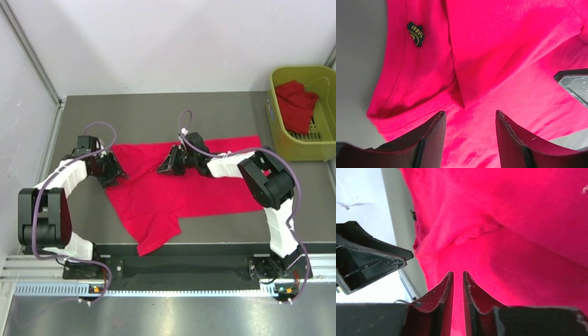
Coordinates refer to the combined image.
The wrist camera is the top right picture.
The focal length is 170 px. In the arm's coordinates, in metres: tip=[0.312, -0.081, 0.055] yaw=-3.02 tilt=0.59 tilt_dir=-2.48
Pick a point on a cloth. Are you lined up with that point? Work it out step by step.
Cloth: at (509, 41)
Going straight down, the gripper lands at: (459, 101)
Offset right in the picture ≈ 0.063 m
Offset up in the picture ≈ 0.049 m
Picture right, in the arm's axes = (cos(yaw), sin(yaw)) = (cos(-3.02), sin(-3.02)) = (-0.993, -0.121)
Picture up, in the arm's axes = (-sin(yaw), cos(yaw)) = (0.121, -0.993)
Move = offset right × picture right + offset up × picture up = 0.063 × (-0.993, -0.121) + 0.049 × (0.121, -0.993) = (-0.057, -0.056) m
New position = tip + move = (0.312, -0.081) + (-0.057, -0.056) = (0.255, -0.137) m
Distance to move = √((-0.057)² + (-0.056)²) = 0.080 m
Lined up (within 0.02 m)? 0.080 ≥ 0.02, so no
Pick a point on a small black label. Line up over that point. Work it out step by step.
Small black label: at (415, 33)
Going straight down, the gripper lands at: (459, 101)
Offset right in the picture ≈ -0.029 m
Offset up in the picture ≈ 0.068 m
Picture right, in the arm's axes = (cos(yaw), sin(yaw)) = (cos(-3.02), sin(-3.02)) = (-0.993, -0.121)
Picture up, in the arm's axes = (-sin(yaw), cos(yaw)) = (0.121, -0.993)
Move = offset right × picture right + offset up × picture up = -0.029 × (-0.993, -0.121) + 0.068 × (0.121, -0.993) = (0.037, -0.064) m
New position = tip + move = (0.312, -0.081) + (0.037, -0.064) = (0.349, -0.145) m
Distance to move = √(0.037² + (-0.064)²) = 0.074 m
Lined up to begin with (within 0.02 m)? 0.074 ≥ 0.02, so no
